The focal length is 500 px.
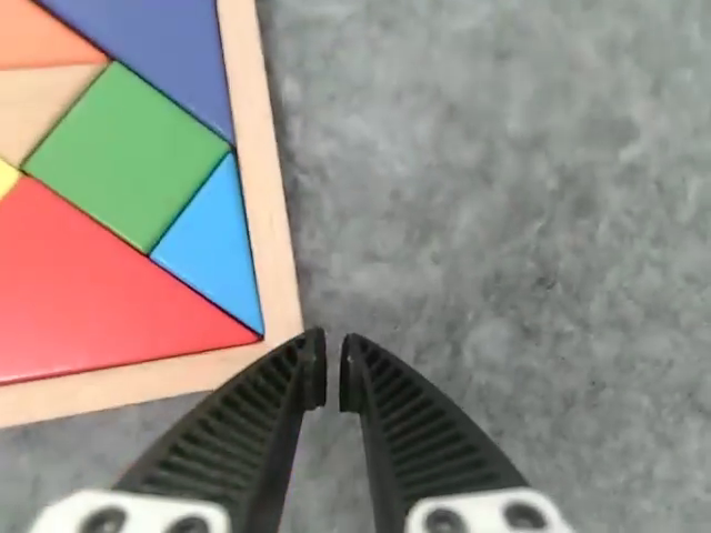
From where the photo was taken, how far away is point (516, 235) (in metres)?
0.164

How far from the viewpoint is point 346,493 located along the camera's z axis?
150 millimetres

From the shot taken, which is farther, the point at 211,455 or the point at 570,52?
the point at 570,52

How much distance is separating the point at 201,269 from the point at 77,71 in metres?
0.064

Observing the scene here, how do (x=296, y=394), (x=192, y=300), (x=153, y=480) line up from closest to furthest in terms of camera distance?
(x=153, y=480), (x=296, y=394), (x=192, y=300)

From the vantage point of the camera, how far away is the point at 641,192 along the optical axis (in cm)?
17.3

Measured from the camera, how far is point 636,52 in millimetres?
175

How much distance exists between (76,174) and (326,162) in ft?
0.229

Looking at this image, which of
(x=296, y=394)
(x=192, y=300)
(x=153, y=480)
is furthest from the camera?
(x=192, y=300)

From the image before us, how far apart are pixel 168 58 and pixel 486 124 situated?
99 mm

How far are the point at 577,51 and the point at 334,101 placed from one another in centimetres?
8.6

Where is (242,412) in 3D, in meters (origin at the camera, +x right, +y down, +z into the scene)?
(-0.021, 0.030, 0.099)

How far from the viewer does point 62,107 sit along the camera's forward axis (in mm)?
137

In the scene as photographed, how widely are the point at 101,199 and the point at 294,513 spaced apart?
0.104 m

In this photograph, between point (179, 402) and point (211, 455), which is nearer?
point (211, 455)

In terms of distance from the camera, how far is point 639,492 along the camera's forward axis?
0.538 feet

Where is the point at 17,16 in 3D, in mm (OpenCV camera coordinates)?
(-91, -67, 137)

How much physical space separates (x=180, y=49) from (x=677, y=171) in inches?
6.60

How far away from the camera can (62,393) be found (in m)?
0.132

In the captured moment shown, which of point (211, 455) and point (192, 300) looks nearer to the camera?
point (211, 455)

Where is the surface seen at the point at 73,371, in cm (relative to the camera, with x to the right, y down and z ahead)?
(-7.2, 2.9, 13.3)

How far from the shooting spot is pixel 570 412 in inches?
6.44

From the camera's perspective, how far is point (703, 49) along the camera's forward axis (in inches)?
6.98
